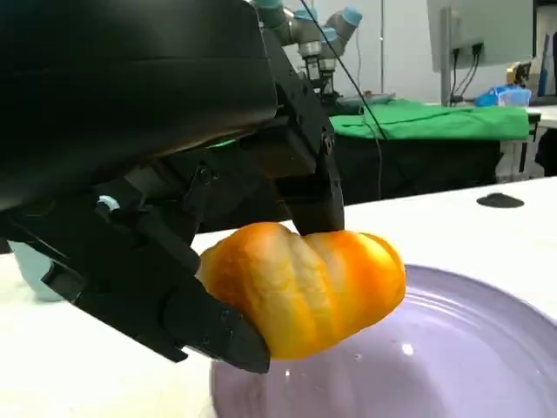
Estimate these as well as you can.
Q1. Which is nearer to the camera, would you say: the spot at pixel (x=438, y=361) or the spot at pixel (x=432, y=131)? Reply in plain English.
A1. The spot at pixel (x=438, y=361) is closest.

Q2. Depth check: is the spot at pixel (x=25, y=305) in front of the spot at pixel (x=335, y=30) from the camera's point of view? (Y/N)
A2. Y.

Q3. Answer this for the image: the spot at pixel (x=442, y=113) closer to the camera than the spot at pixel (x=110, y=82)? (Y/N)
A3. N.

